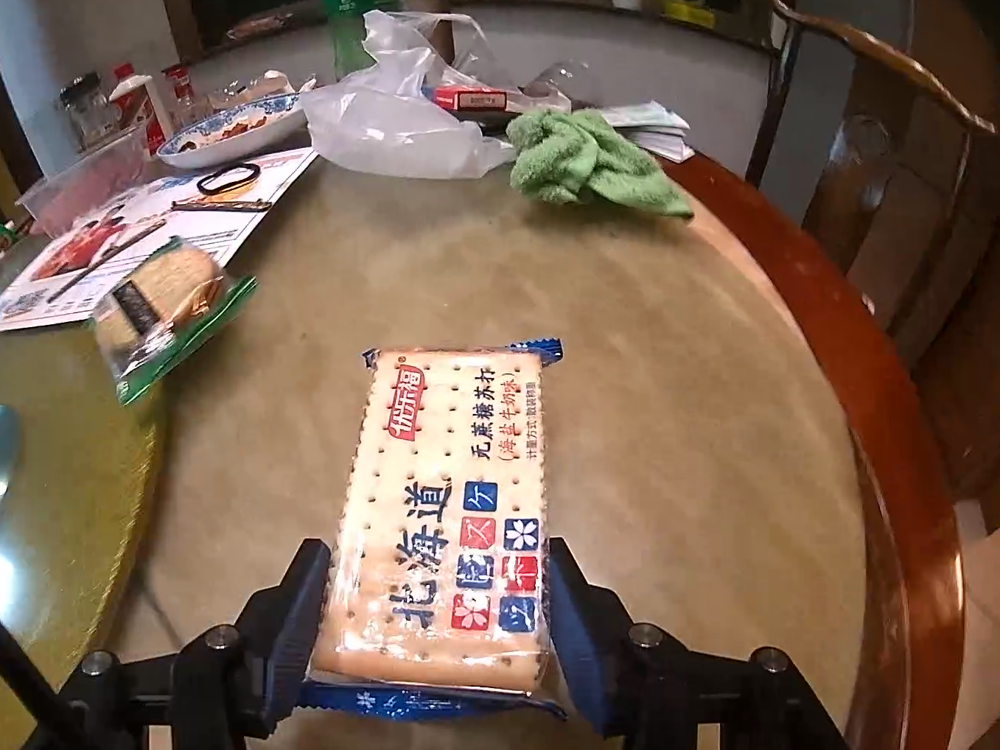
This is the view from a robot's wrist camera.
### Poking the green-trimmed biscuit pack located at (174, 309) so it drifts toward the cracker pack located at (446, 515): right or left side, as the camera sees it?
left

### If this were one lens of a stereo pair, which would show the larger disparity between left and right images: the cracker pack located at (446, 515) or the green-trimmed biscuit pack located at (174, 309)?
the cracker pack

### If something were placed exactly halfway between the cracker pack located at (446, 515) and the green-trimmed biscuit pack located at (174, 309), would it appear to the right of the cracker pack located at (446, 515)?
no

### Suppose a depth sensor's output is colored so far things are bright and near things are dark. Which of the green-trimmed biscuit pack located at (174, 309) or the cracker pack located at (446, 515) shows up brighter?
the green-trimmed biscuit pack

